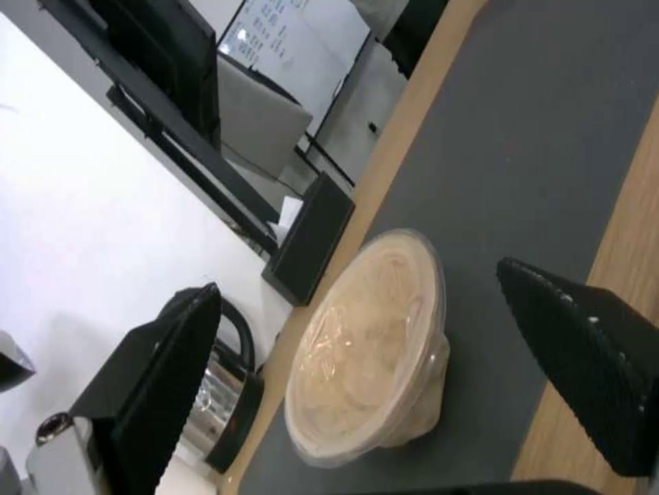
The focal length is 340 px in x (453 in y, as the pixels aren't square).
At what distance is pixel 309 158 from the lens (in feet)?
9.656

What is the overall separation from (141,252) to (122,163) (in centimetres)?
14.0

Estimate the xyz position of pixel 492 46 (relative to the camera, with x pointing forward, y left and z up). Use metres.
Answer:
(0.494, -0.243, 0.231)

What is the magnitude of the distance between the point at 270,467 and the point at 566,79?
1.524 ft

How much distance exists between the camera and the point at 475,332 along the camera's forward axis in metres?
0.250

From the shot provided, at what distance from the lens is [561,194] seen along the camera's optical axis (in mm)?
242

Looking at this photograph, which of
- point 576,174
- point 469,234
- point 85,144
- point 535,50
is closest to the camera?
point 576,174

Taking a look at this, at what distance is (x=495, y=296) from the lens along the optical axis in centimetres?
24.9

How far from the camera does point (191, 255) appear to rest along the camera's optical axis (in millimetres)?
709

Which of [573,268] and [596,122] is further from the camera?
[596,122]

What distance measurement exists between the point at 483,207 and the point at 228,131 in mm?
1703

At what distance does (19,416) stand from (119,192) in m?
0.356

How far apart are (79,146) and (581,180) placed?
0.800 m

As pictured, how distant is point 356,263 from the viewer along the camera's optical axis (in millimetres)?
329

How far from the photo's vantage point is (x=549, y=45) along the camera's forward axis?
14.01 inches

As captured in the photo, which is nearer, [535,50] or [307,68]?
[535,50]

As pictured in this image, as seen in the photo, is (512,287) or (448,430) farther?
(448,430)

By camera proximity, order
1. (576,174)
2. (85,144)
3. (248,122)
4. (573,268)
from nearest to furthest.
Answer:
(573,268) < (576,174) < (85,144) < (248,122)

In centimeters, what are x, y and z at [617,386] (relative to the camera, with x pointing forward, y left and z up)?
(7.1, -6.2, -2.2)

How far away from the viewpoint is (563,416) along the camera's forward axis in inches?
6.72

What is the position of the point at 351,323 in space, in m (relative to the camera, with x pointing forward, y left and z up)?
(0.319, -0.021, -0.051)

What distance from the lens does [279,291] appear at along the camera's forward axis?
0.718m

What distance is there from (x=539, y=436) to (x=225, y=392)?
522mm
